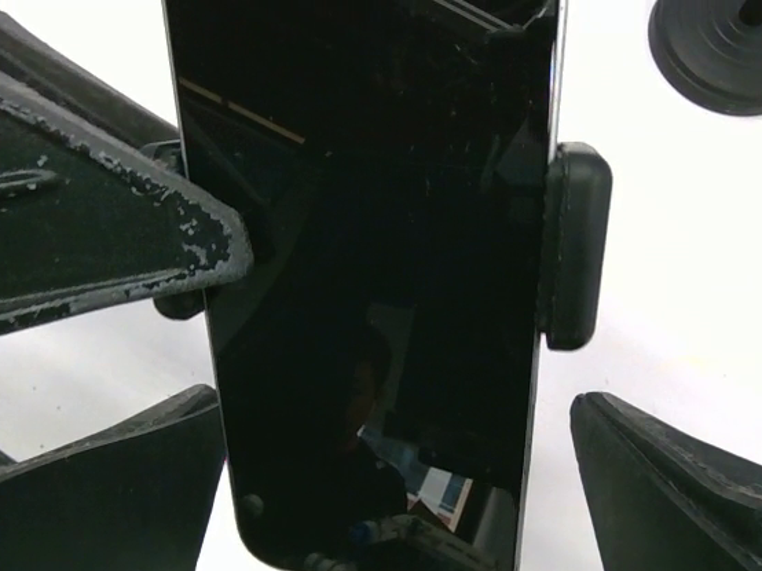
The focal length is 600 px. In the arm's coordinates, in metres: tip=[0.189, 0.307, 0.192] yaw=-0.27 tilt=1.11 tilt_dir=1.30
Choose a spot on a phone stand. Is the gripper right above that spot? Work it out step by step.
Phone stand: at (740, 51)
Going straight down, the gripper lands at: (399, 400)
Offset right in the picture ≈ 0.210 m
Offset up in the picture ≈ 0.240 m
Picture right, in the arm's axes = (cos(yaw), sin(yaw)) = (cos(-0.27), sin(-0.27)) = (0.964, -0.267)
Picture up, in the arm's axes = (-sin(yaw), cos(yaw)) = (0.267, 0.964)
Move = offset right · picture right + offset up · picture up = 0.210 · (0.964, -0.267) + 0.240 · (0.267, 0.964) = (0.267, 0.175) m
Goal = tip + move = (0.189, 0.307) + (0.267, 0.175) = (0.456, 0.482) m
Length of the move = √(0.267² + 0.175²) = 0.319 m
Lined up (within 0.02 m)? 0.319 ≥ 0.02, so no
